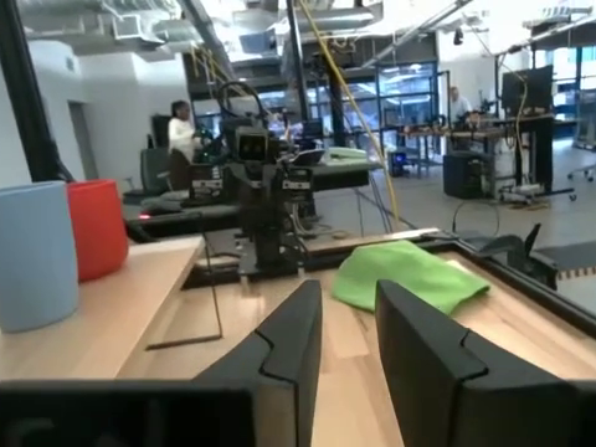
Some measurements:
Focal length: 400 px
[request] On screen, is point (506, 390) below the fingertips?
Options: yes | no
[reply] yes
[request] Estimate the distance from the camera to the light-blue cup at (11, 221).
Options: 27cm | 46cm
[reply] 27cm
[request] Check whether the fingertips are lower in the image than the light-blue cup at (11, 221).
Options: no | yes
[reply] yes
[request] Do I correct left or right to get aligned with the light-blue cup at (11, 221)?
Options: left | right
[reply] left
